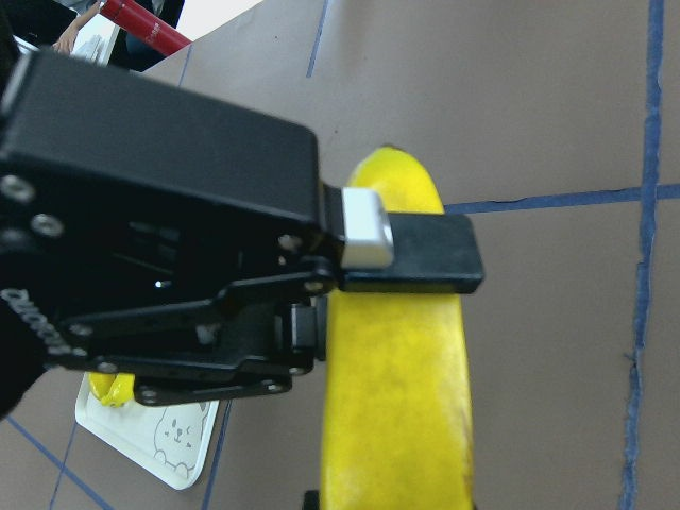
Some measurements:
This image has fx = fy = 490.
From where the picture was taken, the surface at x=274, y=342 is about 16 centimeters away.
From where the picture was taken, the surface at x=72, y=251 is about 10 centimeters away.
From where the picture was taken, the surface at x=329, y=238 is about 11 centimeters away.
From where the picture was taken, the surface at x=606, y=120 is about 36 centimeters away.
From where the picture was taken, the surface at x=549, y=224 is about 36 centimeters away.
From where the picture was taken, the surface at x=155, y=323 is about 12 centimeters away.
